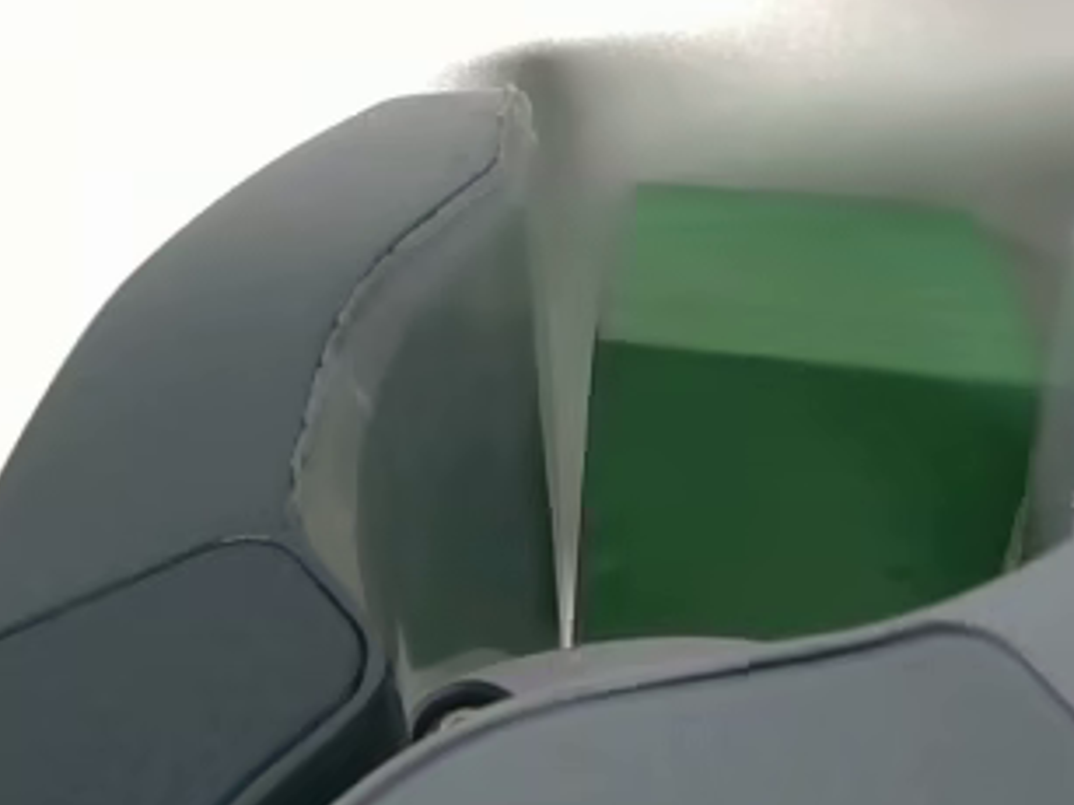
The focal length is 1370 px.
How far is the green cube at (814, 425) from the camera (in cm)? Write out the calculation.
Actual span ≈ 3.9 cm
Edge pixels: (589, 410), (1029, 441)
Apparent span = √((1029 - 589)² + (441 - 410)²) = 441 px
Distance from the camera = focal length · actual span / apparent span = 1370 · 3.9 / 441 = 12.1 cm
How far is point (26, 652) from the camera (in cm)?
7.1
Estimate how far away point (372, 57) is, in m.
0.16
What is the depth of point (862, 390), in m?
0.12
